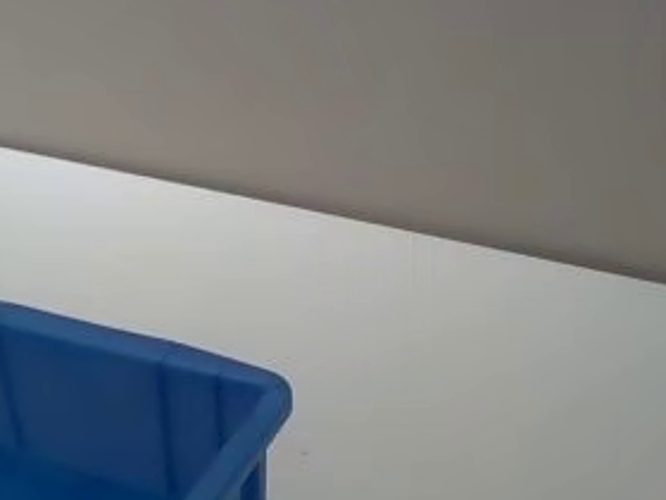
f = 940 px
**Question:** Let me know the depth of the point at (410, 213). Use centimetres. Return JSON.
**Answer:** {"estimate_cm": 59.5}

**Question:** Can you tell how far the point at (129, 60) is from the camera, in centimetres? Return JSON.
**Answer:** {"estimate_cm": 62.2}

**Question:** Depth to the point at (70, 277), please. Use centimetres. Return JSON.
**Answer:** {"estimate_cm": 52.7}

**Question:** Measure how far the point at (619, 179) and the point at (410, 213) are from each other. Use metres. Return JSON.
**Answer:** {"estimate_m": 0.127}

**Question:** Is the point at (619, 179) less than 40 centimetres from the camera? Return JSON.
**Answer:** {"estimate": false}

